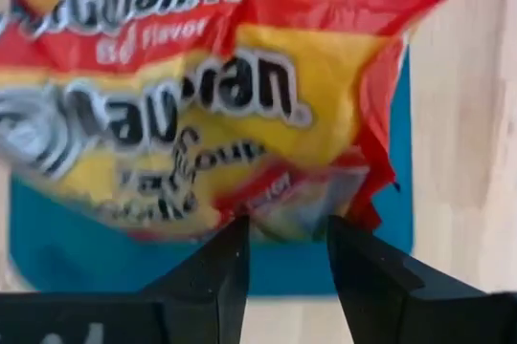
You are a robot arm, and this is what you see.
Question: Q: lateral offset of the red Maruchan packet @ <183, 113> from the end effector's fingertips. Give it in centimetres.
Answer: Left: 3.2 centimetres.

